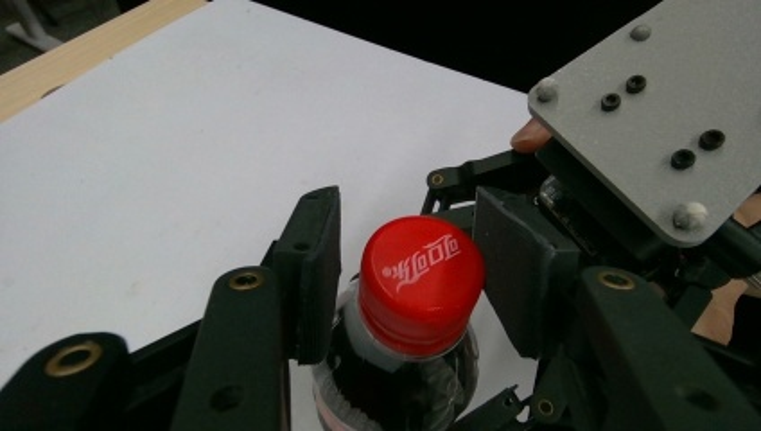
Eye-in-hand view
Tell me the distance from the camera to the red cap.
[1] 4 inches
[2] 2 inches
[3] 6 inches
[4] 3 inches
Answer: [1] 4 inches
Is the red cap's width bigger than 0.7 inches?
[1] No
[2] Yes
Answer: [2] Yes
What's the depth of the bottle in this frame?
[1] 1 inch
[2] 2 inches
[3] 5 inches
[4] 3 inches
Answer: [3] 5 inches
